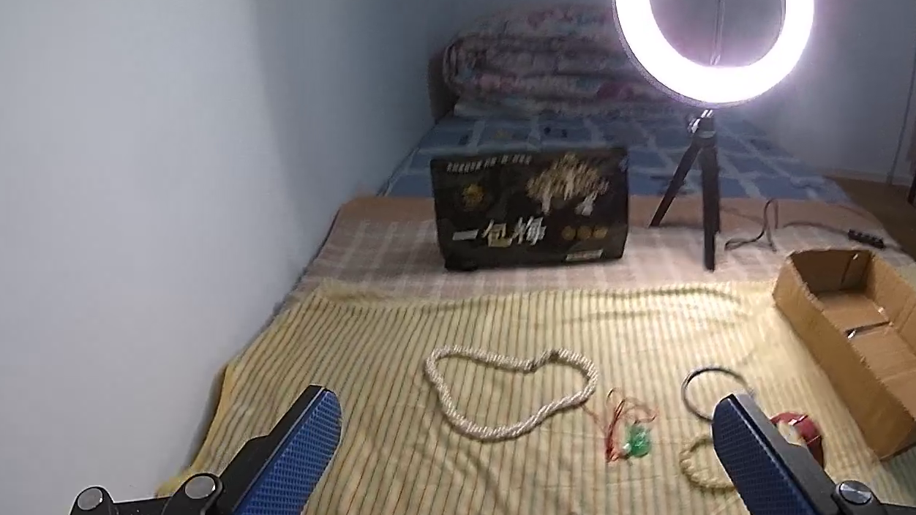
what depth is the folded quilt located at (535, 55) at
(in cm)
117.3 cm

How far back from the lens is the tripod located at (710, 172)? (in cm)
54.5 cm

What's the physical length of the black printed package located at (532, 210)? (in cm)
23.8 cm

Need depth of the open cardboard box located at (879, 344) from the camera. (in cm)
40.1 cm

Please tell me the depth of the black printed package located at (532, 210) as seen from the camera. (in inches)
21.4 in

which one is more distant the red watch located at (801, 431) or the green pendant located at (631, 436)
the green pendant

